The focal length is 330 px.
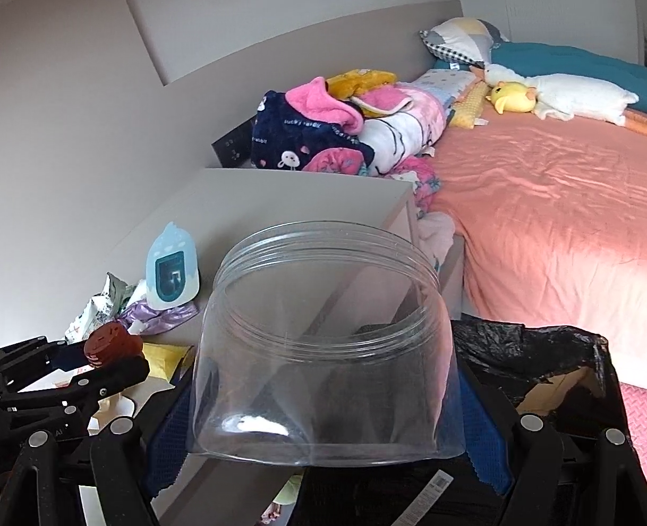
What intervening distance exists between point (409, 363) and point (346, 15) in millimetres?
1219

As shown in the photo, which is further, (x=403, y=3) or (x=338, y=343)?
(x=403, y=3)

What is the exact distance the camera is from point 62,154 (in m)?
0.43

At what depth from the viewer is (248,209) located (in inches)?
18.91

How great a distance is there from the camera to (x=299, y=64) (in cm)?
81.7

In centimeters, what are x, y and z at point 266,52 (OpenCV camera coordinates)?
(-14.9, -55.6, 72.1)

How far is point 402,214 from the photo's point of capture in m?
0.41

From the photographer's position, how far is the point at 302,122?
631mm

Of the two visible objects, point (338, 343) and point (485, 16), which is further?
point (485, 16)

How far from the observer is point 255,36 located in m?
0.68

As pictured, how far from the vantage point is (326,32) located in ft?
2.82

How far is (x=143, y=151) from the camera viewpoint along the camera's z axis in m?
0.56

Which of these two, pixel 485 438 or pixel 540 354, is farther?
pixel 540 354

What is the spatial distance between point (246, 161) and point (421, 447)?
776 millimetres

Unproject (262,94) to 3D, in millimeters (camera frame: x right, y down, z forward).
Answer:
(-158, -437, 756)

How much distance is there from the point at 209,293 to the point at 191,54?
56.0 cm

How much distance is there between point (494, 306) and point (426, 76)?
113.0 centimetres

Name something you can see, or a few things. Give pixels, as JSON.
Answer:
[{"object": "clear jar", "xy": [327, 345]}]
